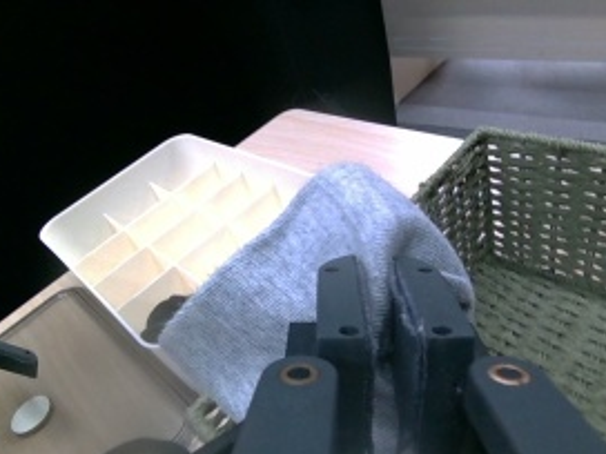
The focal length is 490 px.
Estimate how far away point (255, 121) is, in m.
1.707
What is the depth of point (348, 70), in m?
1.422
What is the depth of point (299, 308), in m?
0.118
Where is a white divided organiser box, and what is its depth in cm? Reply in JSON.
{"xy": [145, 237], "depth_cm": 52.1}
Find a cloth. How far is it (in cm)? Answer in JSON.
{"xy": [350, 216], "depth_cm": 12.0}
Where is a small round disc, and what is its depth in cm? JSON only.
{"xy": [32, 415], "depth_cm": 41.4}
